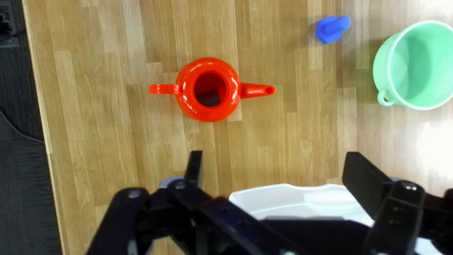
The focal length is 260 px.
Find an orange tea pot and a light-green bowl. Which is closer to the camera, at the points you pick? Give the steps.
Orange tea pot: pixel (208, 114), depth ≈ 39.8 cm
Light-green bowl: pixel (417, 67), depth ≈ 51.7 cm
Comparison: 39.8 < 51.7
Closer: orange tea pot
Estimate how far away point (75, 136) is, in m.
0.456
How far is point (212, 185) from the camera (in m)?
0.503
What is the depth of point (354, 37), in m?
0.498
